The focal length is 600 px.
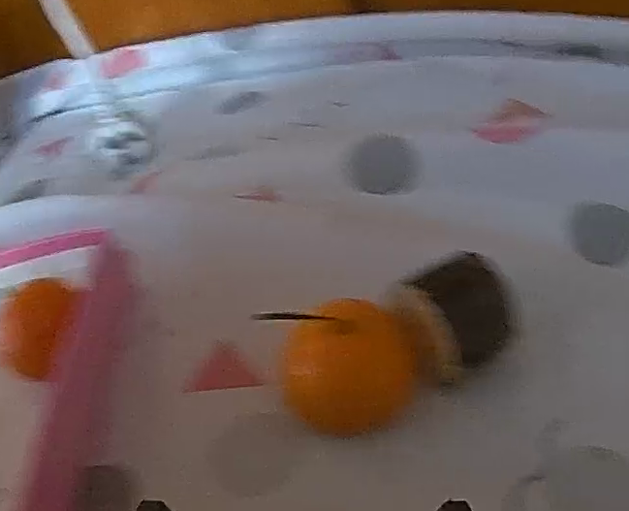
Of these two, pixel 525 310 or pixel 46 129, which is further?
pixel 46 129

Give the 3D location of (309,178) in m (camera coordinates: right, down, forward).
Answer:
(-0.002, -0.035, 0.272)

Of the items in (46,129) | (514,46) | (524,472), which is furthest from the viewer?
(46,129)

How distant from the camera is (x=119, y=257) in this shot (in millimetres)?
234

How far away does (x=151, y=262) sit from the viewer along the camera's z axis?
0.254 m

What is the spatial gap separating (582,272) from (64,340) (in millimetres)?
186

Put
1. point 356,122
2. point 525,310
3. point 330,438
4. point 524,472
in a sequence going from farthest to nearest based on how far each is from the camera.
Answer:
point 356,122 → point 525,310 → point 330,438 → point 524,472

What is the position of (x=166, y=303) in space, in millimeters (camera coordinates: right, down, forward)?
(-60, 18, 235)

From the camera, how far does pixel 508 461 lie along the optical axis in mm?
160

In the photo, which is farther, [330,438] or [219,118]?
[219,118]

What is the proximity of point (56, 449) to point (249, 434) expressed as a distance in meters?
0.061

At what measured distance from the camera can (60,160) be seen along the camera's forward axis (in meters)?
0.369

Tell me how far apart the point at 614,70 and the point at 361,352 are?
255 mm

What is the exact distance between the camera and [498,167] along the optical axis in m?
0.244

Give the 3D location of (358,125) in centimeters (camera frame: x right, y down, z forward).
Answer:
(2.3, -6.9, 30.8)

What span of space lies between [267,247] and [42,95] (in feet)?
0.977

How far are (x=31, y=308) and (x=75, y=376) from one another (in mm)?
31

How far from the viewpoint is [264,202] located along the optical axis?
0.265 m

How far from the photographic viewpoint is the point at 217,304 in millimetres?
228

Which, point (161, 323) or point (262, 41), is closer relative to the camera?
point (161, 323)

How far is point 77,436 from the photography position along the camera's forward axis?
176 millimetres

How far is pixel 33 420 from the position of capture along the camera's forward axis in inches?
7.76

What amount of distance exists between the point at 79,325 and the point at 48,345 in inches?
0.53
